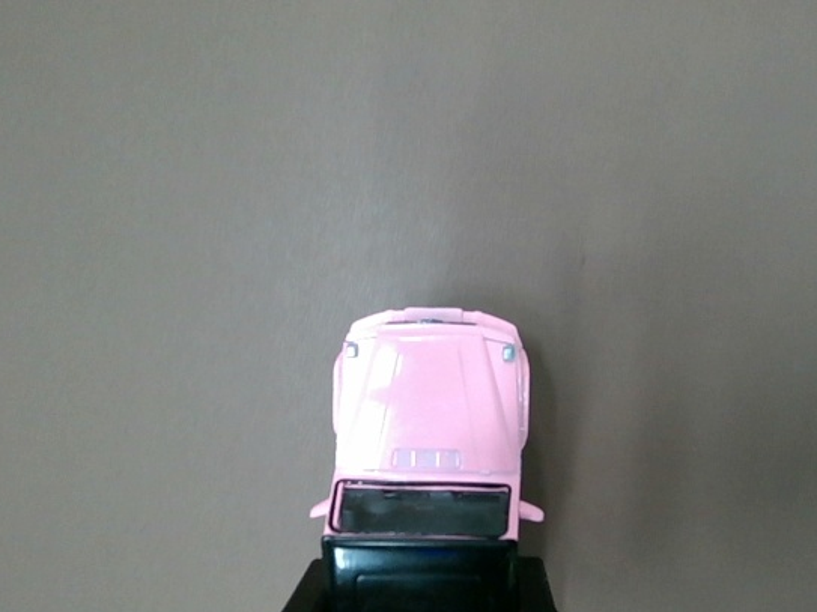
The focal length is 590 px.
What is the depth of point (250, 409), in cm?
19.6
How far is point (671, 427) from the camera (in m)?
0.187
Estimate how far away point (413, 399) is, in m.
0.142
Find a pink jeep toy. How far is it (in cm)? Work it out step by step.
Pixel: (429, 379)
Edge pixels: (426, 535), (432, 308)
Size in the image = √((432 - 426)² + (535 - 308)²) = 227 px
True size ≈ 5.6 cm
Depth = focal length · true size / size in the image = 590 · 5.6 / 227 = 14.6 cm
